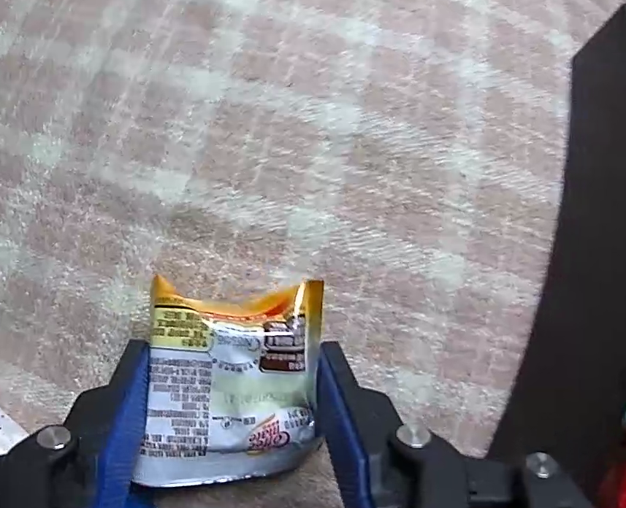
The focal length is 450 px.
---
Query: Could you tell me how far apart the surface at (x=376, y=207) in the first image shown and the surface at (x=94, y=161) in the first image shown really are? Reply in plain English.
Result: Measured in 3D, the distance from the surface at (x=376, y=207) in the first image shown to the surface at (x=94, y=161) in the first image shown is 0.096 m.
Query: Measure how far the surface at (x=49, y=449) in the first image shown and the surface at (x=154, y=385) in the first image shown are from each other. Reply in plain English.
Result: The surface at (x=154, y=385) in the first image shown lies at a distance from the surface at (x=49, y=449) in the first image shown of about 0.039 m.
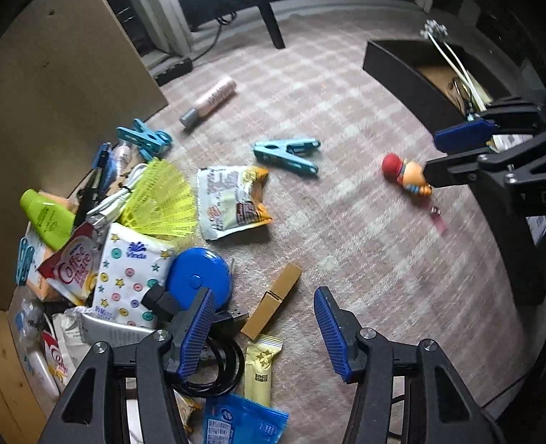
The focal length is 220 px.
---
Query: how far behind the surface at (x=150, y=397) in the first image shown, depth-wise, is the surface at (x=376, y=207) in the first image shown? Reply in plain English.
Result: Relative to the surface at (x=150, y=397) in the first image shown, the surface at (x=376, y=207) in the first image shown is further back by 0.044 m.
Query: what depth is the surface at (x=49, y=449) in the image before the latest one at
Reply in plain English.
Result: By my estimate, the surface at (x=49, y=449) in the image before the latest one is 0.063 m from the camera.
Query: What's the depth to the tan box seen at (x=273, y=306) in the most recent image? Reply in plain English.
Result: Measured from the camera, the tan box seen at (x=273, y=306) in the most recent image is 0.140 m away.
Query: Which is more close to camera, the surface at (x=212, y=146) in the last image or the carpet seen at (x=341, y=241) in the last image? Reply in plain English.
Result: Weighing the surface at (x=212, y=146) in the last image against the carpet seen at (x=341, y=241) in the last image for camera distance, the nearer is the carpet seen at (x=341, y=241) in the last image.
